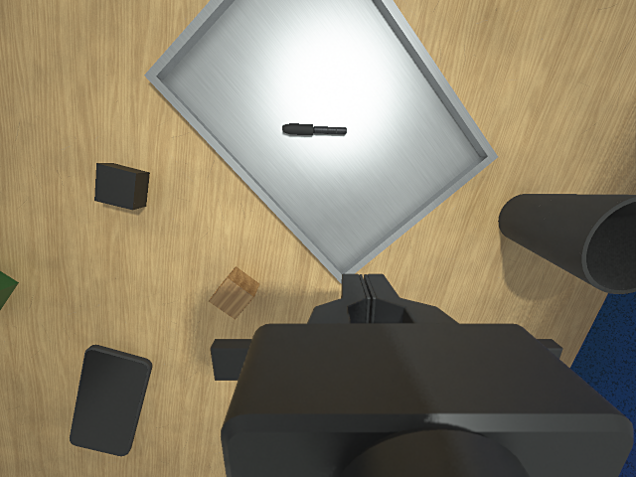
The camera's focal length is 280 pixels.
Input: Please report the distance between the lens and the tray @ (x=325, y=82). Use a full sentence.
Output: The distance from the camera to the tray @ (x=325, y=82) is 24.4 cm.
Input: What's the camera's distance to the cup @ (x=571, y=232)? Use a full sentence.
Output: The cup @ (x=571, y=232) appears at a camera distance of 19.4 cm.
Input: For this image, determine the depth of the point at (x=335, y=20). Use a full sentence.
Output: The image puts the point at (x=335, y=20) at a depth of 23.1 cm.
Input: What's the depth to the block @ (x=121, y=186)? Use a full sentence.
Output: Seen from the camera, the block @ (x=121, y=186) lies at a depth of 24.5 cm.
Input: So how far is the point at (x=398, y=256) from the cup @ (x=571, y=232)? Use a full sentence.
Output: Taking depth into account, the point at (x=398, y=256) and the cup @ (x=571, y=232) are 13.6 cm apart.
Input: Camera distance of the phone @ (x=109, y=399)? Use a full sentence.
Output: Along the camera's viewing axis, the phone @ (x=109, y=399) is 32.1 cm out.
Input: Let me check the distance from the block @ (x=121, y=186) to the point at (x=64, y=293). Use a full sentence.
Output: The straight-line distance between the block @ (x=121, y=186) and the point at (x=64, y=293) is 14.9 cm.
